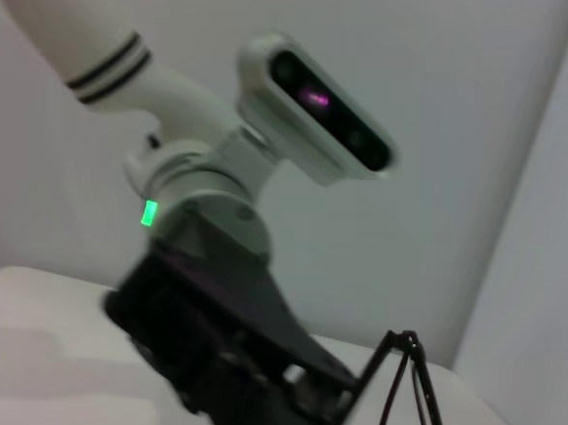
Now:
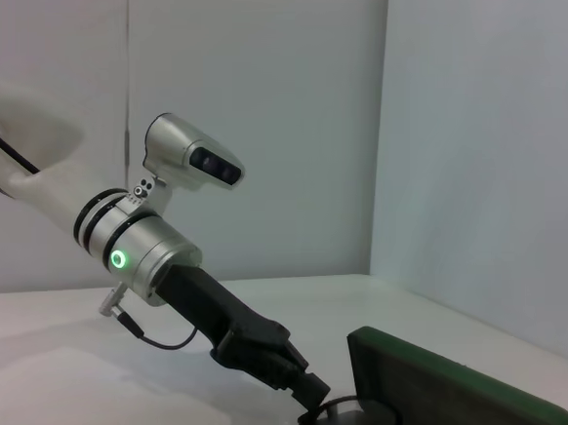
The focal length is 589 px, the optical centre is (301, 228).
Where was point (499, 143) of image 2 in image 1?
out of view
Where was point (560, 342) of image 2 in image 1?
out of view
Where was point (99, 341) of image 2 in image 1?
[124, 372]
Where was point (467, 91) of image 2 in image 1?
out of view
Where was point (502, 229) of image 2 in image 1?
out of view
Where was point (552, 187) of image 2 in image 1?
out of view
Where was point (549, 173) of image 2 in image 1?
out of view
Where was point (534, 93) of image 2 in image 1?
out of view
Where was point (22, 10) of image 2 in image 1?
[161, 8]
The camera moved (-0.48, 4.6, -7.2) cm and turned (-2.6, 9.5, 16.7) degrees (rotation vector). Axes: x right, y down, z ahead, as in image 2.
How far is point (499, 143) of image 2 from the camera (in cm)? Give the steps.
In image 1: out of view, so can't triangulate
Estimated depth ≈ 62.9 cm
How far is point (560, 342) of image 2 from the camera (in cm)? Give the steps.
In image 1: out of view, so can't triangulate
Estimated depth ≈ 58.2 cm
